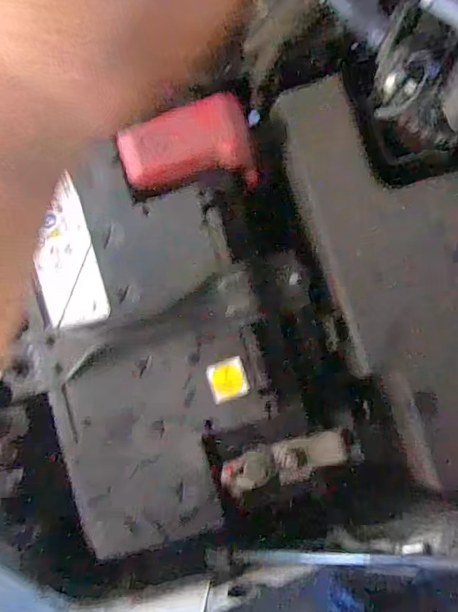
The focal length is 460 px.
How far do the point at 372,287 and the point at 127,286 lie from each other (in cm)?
16.4

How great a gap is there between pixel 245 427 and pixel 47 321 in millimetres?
149

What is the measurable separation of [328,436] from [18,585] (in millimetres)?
223

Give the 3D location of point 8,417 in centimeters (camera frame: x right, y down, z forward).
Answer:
(-15.8, 8.0, 33.4)

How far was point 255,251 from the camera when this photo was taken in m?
0.307

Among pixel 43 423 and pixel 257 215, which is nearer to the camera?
pixel 257 215

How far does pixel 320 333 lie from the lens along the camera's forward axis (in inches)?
12.19

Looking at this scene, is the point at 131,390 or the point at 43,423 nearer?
the point at 131,390

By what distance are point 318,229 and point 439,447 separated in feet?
0.521

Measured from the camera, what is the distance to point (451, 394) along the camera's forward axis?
0.971ft

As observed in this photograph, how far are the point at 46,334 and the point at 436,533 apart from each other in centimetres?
27.4

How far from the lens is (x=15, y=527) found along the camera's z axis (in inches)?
12.53

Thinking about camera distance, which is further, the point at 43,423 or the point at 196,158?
the point at 43,423

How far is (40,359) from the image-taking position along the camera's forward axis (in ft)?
1.019

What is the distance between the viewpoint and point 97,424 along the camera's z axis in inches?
12.23

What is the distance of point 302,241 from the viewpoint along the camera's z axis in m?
0.310

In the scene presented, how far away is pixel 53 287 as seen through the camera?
1.034 ft

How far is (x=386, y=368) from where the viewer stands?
306 mm

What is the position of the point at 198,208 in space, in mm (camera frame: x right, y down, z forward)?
(-20, -64, 306)

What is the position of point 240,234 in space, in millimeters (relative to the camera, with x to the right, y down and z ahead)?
(8, -47, 307)

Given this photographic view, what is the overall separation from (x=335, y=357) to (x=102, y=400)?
15.7 centimetres
